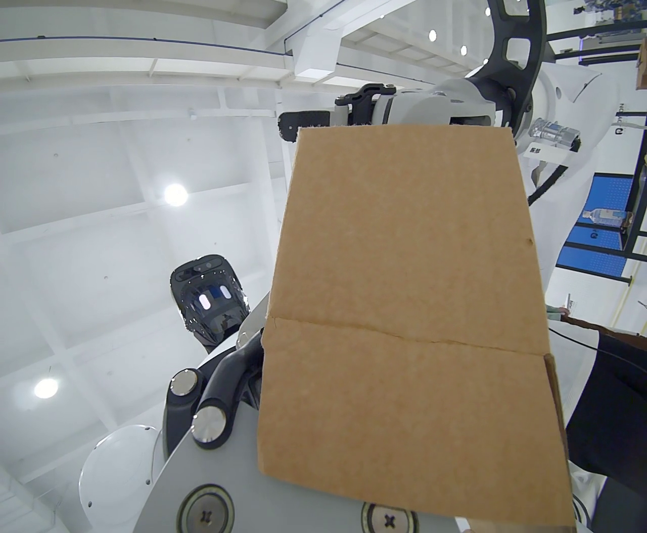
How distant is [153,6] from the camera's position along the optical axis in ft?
12.17

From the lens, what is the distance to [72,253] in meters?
4.55

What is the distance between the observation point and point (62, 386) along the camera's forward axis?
4.68m

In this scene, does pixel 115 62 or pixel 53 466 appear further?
pixel 53 466

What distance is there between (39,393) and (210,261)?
6851 millimetres

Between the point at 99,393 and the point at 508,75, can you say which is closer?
the point at 508,75

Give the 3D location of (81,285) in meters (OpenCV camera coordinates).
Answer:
(-4.477, 0.502, 4.727)

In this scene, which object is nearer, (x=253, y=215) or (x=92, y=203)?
(x=92, y=203)

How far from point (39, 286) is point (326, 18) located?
702.8cm

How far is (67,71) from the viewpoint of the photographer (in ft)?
11.15

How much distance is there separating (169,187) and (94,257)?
1995mm

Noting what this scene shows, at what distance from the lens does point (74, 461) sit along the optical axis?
4599 mm

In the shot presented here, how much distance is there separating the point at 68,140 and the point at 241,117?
3145 mm

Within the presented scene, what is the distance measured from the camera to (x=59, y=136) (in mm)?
3976

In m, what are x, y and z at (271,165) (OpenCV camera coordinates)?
(-0.864, -2.215, 5.655)

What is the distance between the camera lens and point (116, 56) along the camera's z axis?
332.8cm

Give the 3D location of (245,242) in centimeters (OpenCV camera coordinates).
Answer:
(-159.1, -44.6, 617.1)

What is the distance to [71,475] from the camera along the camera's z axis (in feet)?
14.75

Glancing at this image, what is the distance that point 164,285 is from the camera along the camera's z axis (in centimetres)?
548.7

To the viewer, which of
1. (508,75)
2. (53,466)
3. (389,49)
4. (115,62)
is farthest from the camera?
(389,49)

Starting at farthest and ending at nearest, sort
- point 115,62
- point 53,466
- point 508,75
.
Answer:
point 53,466 → point 115,62 → point 508,75

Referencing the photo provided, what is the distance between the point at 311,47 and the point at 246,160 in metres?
2.55

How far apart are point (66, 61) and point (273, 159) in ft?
12.03
